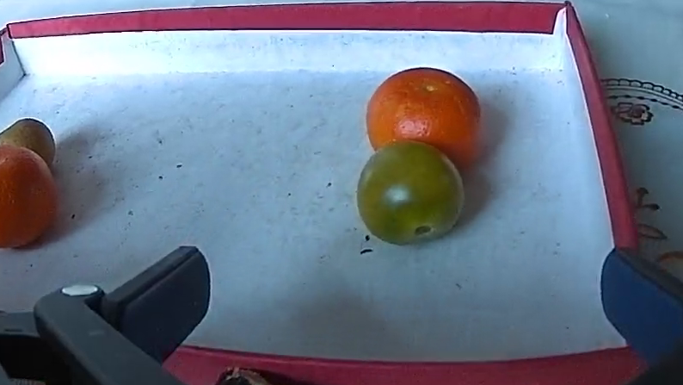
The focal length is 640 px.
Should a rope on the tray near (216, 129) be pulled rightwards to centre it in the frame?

yes

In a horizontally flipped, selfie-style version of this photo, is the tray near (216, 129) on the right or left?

right

